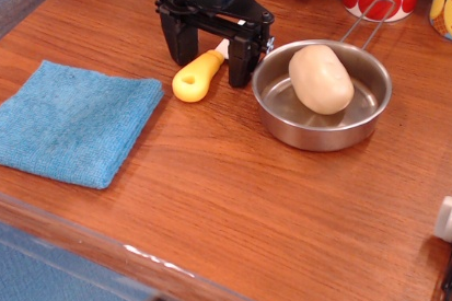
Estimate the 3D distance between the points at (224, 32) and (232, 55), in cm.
1.9
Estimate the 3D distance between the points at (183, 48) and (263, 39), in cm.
7.9
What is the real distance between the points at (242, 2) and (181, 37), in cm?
6.4
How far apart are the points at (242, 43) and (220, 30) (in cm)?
2.7
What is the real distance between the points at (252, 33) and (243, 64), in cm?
2.4
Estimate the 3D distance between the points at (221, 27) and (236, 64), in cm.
2.9
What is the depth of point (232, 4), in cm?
47.9
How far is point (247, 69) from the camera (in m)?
0.515
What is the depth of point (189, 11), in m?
0.505
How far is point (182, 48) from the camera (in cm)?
52.7
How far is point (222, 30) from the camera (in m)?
0.491
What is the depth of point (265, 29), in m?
0.472
